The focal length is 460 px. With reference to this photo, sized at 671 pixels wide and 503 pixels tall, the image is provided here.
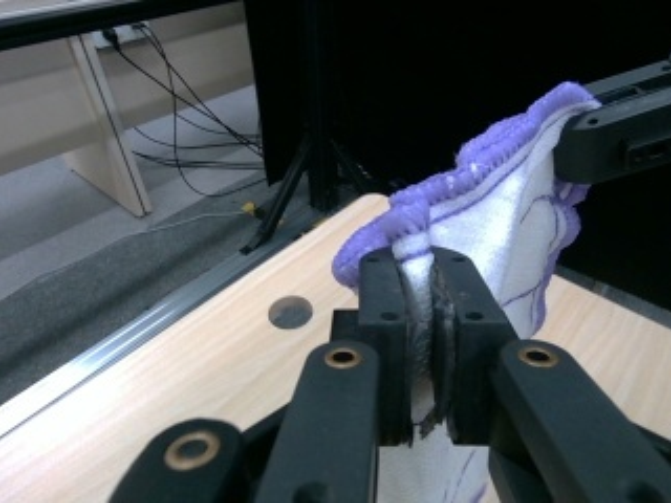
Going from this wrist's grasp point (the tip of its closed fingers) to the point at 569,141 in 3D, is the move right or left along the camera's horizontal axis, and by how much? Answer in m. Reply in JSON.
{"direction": "right", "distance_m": 0.053}

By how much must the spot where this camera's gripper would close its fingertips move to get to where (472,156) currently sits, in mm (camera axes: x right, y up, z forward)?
(20, 34, 19)

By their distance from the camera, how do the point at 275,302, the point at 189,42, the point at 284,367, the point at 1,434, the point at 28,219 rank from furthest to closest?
the point at 28,219 > the point at 189,42 > the point at 1,434 > the point at 275,302 > the point at 284,367

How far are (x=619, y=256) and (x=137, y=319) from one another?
1252 millimetres

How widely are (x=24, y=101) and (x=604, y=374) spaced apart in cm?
151.6

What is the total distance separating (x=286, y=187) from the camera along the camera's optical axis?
4.959 ft

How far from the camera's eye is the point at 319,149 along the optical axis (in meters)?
1.481

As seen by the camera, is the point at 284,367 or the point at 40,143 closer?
the point at 284,367

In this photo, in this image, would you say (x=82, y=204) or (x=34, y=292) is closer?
(x=34, y=292)

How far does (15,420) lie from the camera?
1107mm

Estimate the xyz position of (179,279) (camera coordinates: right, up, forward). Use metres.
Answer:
(-0.484, -0.088, 1.464)

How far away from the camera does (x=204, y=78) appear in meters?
1.656

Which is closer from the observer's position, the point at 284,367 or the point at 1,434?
the point at 284,367

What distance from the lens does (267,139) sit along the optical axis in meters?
1.505

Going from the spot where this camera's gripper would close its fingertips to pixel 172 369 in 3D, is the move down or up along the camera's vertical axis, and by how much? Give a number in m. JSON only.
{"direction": "down", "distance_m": 0.109}

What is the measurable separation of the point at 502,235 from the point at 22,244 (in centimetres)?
184.7

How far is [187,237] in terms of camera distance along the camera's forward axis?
1.611m

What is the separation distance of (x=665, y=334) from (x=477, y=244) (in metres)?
0.482

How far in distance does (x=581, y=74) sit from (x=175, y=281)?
4.059ft

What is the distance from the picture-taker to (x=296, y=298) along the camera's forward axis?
1.729 ft

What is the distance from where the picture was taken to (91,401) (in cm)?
43.5

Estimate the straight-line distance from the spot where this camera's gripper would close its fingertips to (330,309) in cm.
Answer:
40.1

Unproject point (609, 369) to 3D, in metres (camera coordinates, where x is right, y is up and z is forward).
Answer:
(0.274, -0.119, 0.431)

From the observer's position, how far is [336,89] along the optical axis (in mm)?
1385

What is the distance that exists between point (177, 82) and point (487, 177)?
167.3 cm

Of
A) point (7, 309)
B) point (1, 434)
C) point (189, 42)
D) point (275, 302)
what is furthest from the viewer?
point (189, 42)

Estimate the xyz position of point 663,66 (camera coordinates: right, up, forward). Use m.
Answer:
(0.108, 0.061, 0.140)
